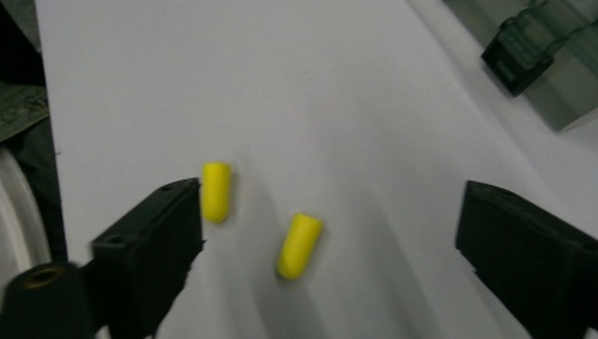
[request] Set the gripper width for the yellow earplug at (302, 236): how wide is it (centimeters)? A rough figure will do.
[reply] 1
